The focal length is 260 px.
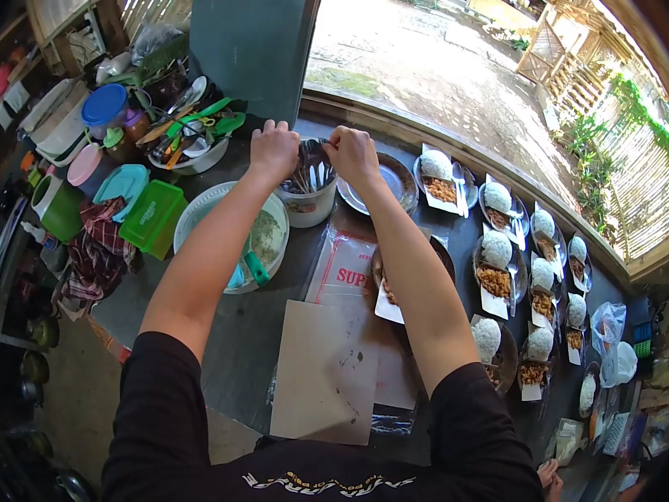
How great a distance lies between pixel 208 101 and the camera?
0.542 meters

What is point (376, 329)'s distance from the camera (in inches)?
18.82

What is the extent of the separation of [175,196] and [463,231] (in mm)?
681

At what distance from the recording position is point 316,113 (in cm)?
71.9

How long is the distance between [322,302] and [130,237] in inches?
17.14

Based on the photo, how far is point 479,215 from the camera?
1.970 ft

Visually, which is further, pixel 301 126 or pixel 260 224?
pixel 301 126

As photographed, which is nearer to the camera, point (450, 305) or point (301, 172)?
point (450, 305)

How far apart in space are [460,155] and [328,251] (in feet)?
1.570

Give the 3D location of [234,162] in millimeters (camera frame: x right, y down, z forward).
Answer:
(-255, -231, 600)

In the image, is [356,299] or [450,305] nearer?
[450,305]

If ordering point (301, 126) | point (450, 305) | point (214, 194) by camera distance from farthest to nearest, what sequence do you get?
point (301, 126)
point (214, 194)
point (450, 305)

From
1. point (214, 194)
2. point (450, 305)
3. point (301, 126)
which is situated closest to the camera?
point (450, 305)

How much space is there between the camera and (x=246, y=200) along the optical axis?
333 mm

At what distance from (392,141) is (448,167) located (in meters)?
0.173

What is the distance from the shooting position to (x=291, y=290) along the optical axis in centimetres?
49.9

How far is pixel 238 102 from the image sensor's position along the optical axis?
0.564 m

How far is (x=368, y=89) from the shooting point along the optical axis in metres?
2.357

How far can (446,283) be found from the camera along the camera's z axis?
29.3 centimetres

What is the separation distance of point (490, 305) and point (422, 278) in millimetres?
305

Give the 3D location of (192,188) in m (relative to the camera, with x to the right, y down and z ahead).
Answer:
(-0.362, -0.164, 0.573)

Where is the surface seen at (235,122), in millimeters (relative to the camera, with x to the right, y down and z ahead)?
(-239, -319, 542)

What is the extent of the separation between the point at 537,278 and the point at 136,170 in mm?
1059
